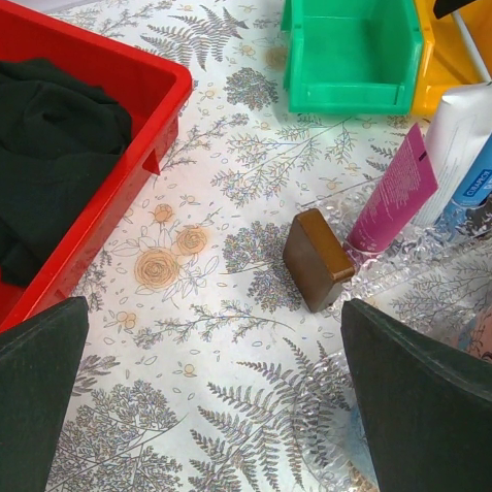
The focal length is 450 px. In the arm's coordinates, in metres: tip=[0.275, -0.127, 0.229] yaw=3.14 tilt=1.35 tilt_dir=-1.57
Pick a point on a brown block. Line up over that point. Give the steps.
Brown block: pixel (318, 262)
Spot straight below the gripper: (219, 402)
Offset right in the image ≈ 0.071 m
Offset up in the image ≈ 0.086 m
Image right, in the arm's axes = (cos(yaw), sin(yaw)) = (cos(3.14), sin(3.14)) = (-1.000, 0.002)
Image up, in the arm's axes = (-sin(yaw), cos(yaw)) = (-0.002, -1.000)
Move = offset right × image right + offset up × image up = 0.071 × (-1.000, 0.002) + 0.086 × (-0.002, -1.000) = (-0.071, -0.086) m
Goal = tip + move = (0.275, -0.127) + (-0.071, -0.086) = (0.204, -0.213) m
Distance to move = √((-0.071)² + (-0.086)²) = 0.112 m
Already lined up (within 0.02 m)? 0.112 ≥ 0.02, so no
